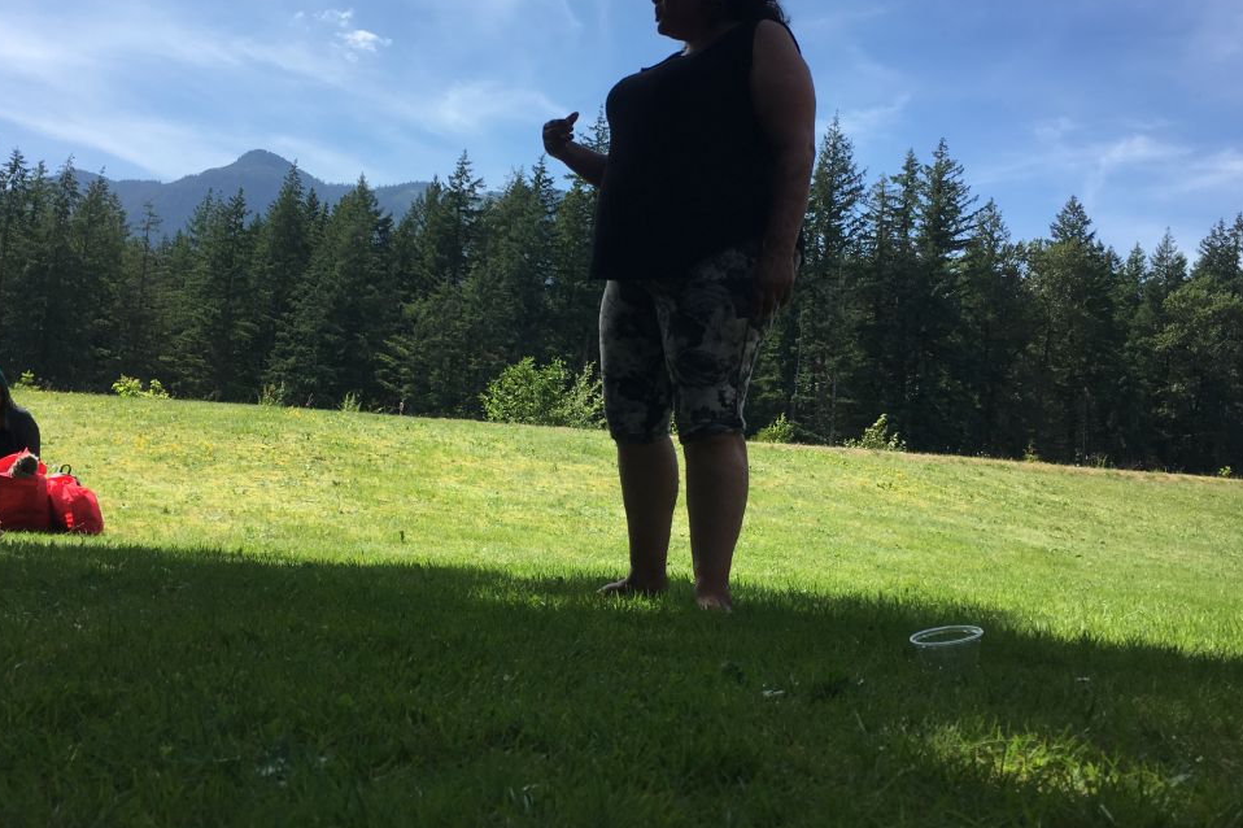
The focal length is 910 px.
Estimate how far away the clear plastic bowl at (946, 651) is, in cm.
239.5
